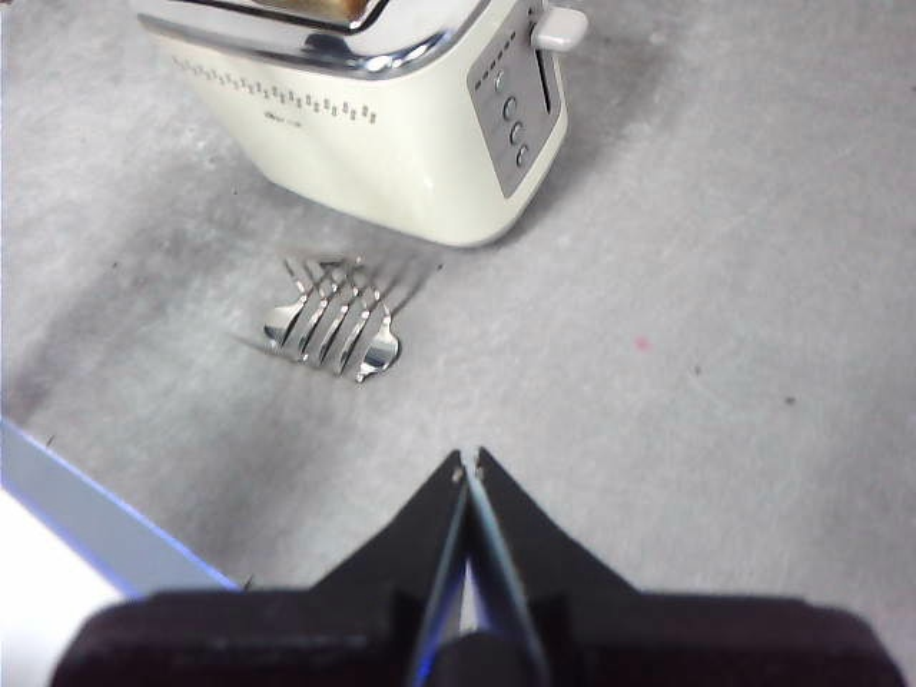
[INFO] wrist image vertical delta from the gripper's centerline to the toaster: up by 60 millimetres
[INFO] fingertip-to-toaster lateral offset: left by 31 millimetres
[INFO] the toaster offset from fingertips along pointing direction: 260 millimetres
